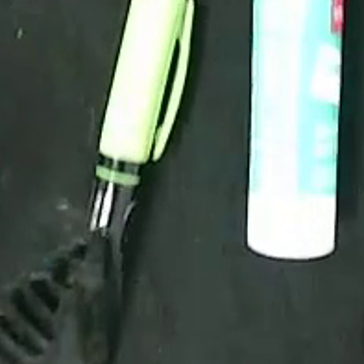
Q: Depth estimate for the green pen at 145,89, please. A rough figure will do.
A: I'd estimate 188 mm.
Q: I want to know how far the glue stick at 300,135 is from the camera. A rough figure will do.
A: Close to 184 mm.
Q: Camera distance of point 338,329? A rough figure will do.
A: Close to 211 mm.
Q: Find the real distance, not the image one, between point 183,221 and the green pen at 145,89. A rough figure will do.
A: About 37 mm apart.
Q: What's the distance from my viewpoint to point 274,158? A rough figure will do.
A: I'd estimate 187 mm.
